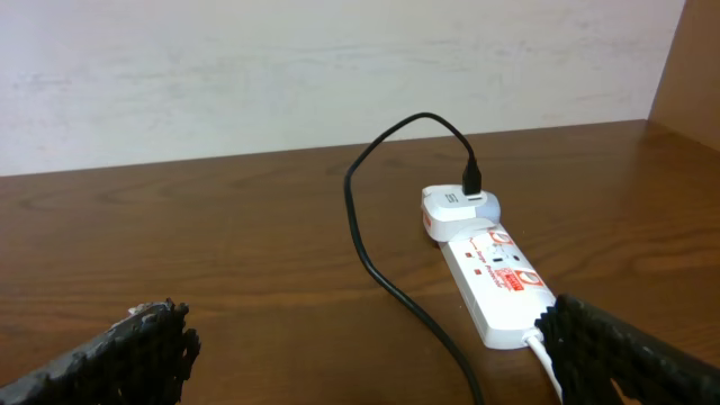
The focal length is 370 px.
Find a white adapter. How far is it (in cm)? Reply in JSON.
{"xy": [506, 293], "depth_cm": 28.5}
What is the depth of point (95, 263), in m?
0.392
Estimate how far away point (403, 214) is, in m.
0.427
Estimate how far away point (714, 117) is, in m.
0.512
